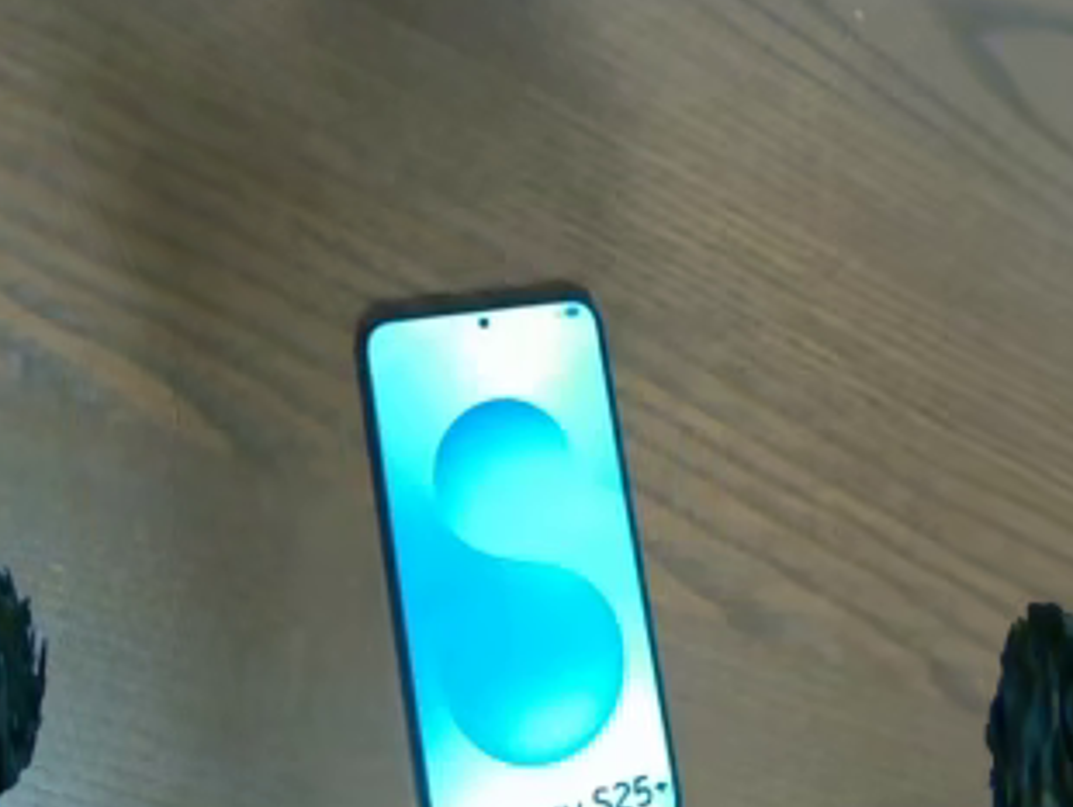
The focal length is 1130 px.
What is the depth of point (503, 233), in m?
0.349
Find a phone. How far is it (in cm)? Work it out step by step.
Pixel: (548, 784)
Edge pixels: (391, 603), (638, 565)
Apparent size = sqrt((638 - 391)**2 + (603 - 565)**2) = 250 px
Actual size ~ 7.3 cm
Depth = focal length * actual size / apparent size = 1130 * 7.3 / 250 = 33.0 cm
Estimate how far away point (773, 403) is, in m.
0.372
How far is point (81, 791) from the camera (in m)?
0.276
